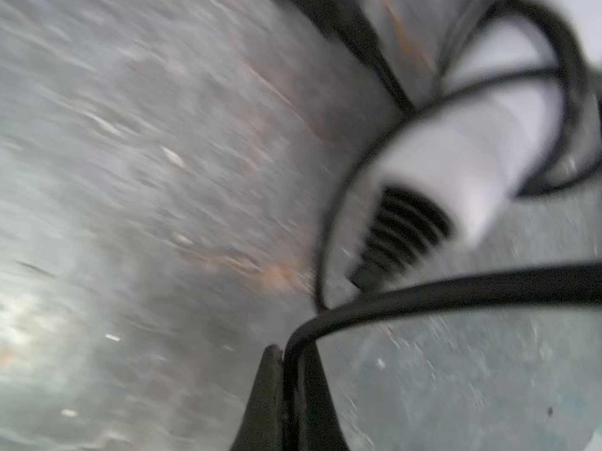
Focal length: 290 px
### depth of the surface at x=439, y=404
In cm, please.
~18.4 cm

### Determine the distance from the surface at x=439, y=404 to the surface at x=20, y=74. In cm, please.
~23.4 cm

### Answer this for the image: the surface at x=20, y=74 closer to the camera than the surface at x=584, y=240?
Yes

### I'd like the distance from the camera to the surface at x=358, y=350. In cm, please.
~14.0 cm

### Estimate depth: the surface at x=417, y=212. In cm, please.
~8.2 cm

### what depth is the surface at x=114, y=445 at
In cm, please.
~9.6 cm

